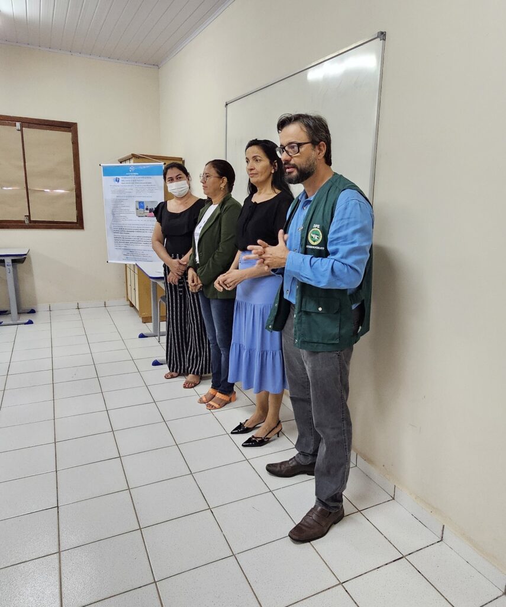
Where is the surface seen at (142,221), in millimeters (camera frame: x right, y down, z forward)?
(-1057, -781, 3941)

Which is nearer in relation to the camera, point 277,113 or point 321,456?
point 321,456

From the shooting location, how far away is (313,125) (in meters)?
1.54

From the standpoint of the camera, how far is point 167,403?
281cm

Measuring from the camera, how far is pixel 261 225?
206 cm

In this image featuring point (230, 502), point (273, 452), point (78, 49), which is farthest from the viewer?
point (78, 49)

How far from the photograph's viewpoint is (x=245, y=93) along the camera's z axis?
300cm

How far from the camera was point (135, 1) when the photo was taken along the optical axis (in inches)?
130

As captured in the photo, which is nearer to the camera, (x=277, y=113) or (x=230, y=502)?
(x=230, y=502)

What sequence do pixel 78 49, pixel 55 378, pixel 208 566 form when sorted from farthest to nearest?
pixel 78 49 → pixel 55 378 → pixel 208 566

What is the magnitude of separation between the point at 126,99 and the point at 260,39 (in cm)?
281

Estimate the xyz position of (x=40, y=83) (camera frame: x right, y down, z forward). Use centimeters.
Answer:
(-237, -246, 459)

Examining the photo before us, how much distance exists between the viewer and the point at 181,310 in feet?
10.3

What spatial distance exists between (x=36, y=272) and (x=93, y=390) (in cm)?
266

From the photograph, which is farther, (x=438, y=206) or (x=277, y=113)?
(x=277, y=113)

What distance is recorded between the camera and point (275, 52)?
104 inches

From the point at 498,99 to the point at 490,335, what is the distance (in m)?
0.80

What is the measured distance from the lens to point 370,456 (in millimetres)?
2094

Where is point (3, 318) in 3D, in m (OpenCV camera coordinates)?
(-2.86, 0.17, 4.71)

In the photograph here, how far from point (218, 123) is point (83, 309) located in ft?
9.87

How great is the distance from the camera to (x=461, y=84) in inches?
58.4

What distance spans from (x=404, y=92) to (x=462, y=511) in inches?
67.4

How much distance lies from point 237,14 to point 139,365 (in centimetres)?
284
